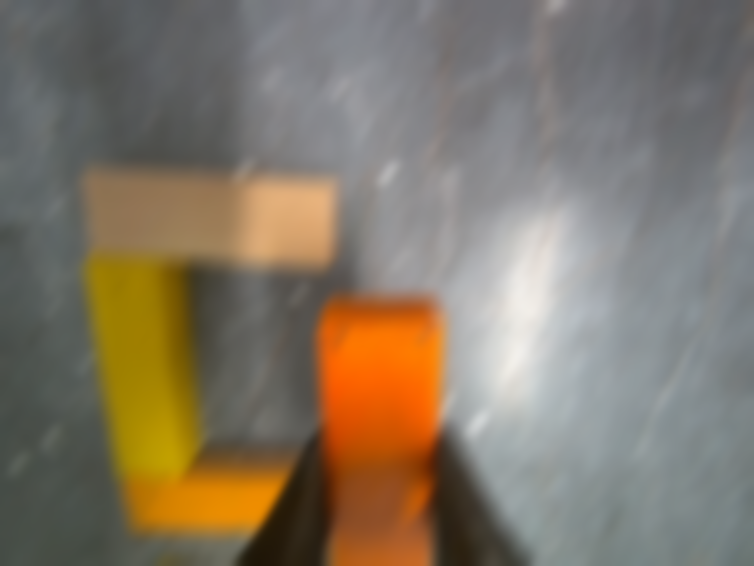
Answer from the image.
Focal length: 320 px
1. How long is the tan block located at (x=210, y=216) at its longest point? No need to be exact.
about 9 cm
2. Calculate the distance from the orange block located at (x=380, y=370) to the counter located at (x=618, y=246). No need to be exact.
about 11 cm
